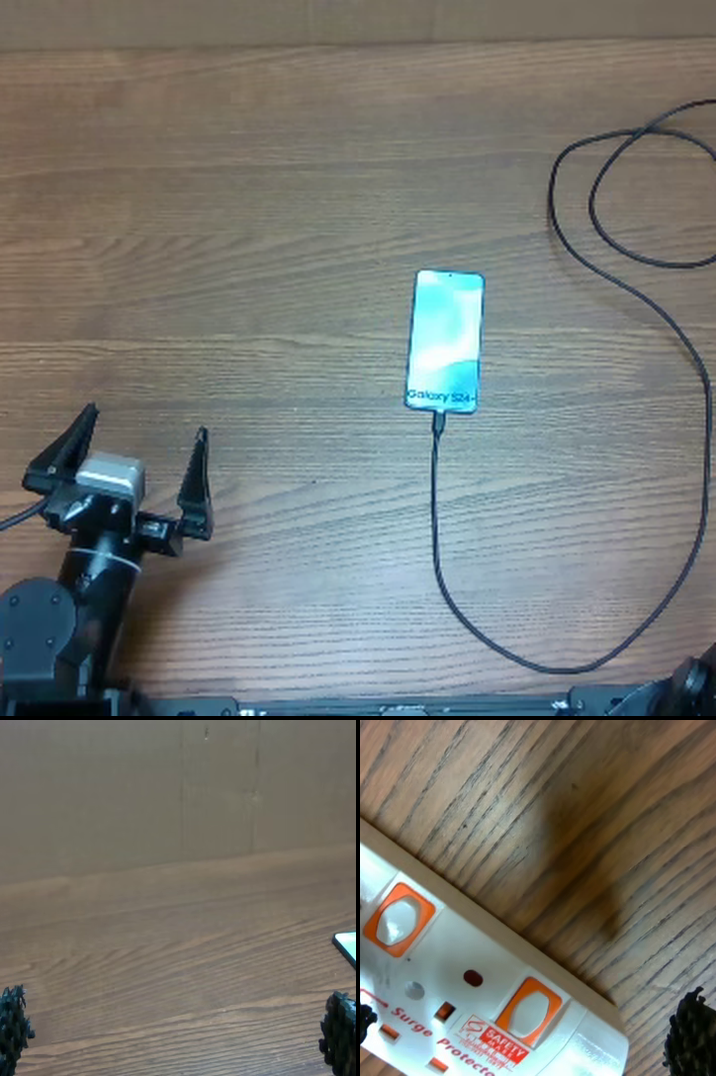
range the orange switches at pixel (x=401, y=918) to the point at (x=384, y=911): 0.2 inches
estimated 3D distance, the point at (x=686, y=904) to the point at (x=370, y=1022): 4.9 inches
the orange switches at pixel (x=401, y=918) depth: 4.1 inches
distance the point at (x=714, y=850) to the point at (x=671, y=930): 1.3 inches
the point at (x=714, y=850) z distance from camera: 4.6 inches
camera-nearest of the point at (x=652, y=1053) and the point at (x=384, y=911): the point at (x=384, y=911)
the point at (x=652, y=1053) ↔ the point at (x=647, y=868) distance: 3.3 inches
